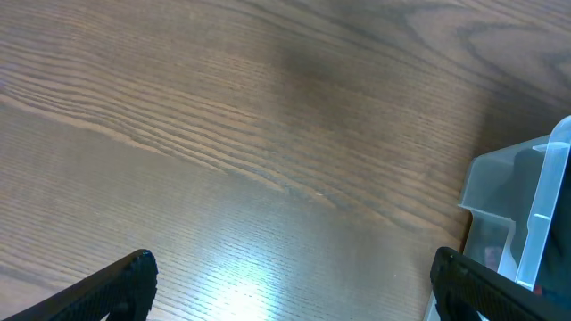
At what distance from the camera does the point at x=341, y=111 appear, in mm? Use a full sentence. -> The distance between the lens and the point at x=341, y=111 is 351 millimeters.
At what distance from the camera does the point at x=286, y=141 appear, in mm? Use a full sentence. -> The distance between the lens and the point at x=286, y=141 is 348 millimeters.
At what distance from the camera does the point at x=356, y=38 appear, in mm? Use a full sentence. -> The distance between the lens and the point at x=356, y=38 is 356 millimeters.
At what distance from the camera does the point at x=368, y=29 appear, in mm? Use a full sentence. -> The distance between the lens and the point at x=368, y=29 is 357 millimeters.
At what distance from the camera does the point at x=257, y=76 appear, in mm? Use a full sentence. -> The distance between the lens and the point at x=257, y=76 is 353 millimeters.
At what distance from the camera does the point at x=221, y=48 appear, in mm? Use a full sentence. -> The distance between the lens and the point at x=221, y=48 is 355 millimeters.
Depth estimate for the point at x=455, y=24, please. (Unit: mm) Use a full sentence. -> From the look of it, the point at x=455, y=24 is 357 millimeters from the camera.
